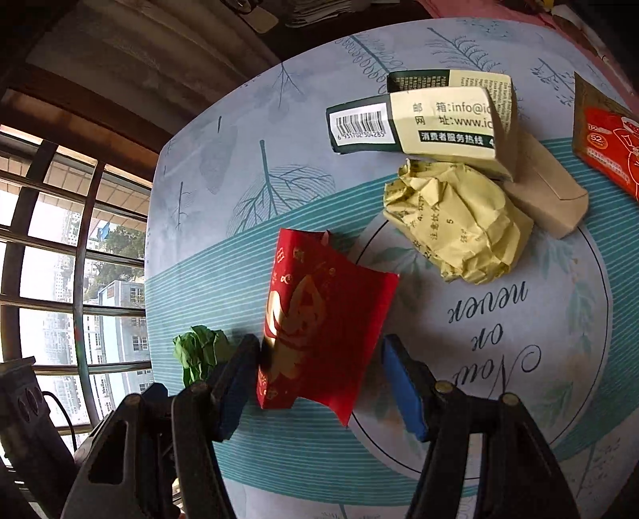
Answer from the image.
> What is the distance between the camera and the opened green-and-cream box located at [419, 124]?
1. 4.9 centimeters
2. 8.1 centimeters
2
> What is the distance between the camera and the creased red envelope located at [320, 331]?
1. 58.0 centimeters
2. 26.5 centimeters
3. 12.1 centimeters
3
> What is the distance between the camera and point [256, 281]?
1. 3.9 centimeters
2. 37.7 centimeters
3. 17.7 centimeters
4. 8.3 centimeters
3
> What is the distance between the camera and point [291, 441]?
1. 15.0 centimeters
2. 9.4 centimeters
1
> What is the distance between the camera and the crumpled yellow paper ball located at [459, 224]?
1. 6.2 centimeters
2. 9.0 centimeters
2
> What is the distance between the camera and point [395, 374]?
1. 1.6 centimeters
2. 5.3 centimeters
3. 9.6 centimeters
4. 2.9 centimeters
3
